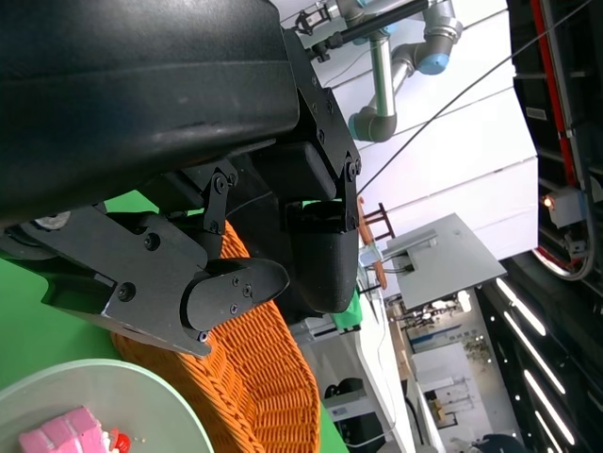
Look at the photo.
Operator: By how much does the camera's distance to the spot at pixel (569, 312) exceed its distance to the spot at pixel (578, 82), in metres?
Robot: That's about 1.10 m.
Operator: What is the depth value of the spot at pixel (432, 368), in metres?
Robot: Its depth is about 4.59 m.
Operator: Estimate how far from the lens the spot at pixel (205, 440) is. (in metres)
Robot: The spot at pixel (205, 440) sits about 0.24 m away.
